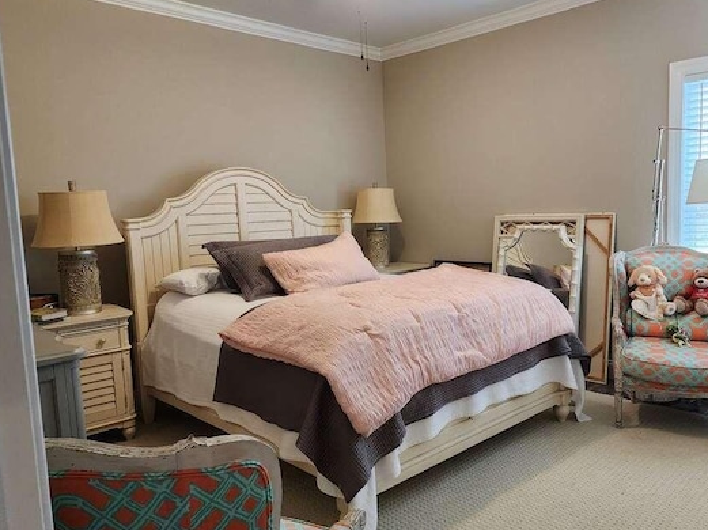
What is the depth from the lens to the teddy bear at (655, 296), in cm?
315.2
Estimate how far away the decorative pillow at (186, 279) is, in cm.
320.5
